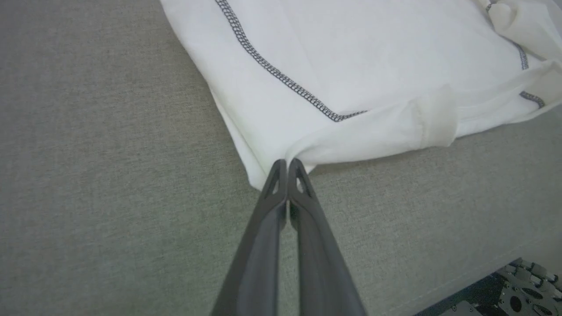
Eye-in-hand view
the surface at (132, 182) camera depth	0.133 m
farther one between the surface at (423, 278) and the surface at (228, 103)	the surface at (423, 278)
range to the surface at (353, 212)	0.167 m
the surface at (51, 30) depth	0.157 m
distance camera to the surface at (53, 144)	0.131 m
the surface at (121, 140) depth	0.138 m
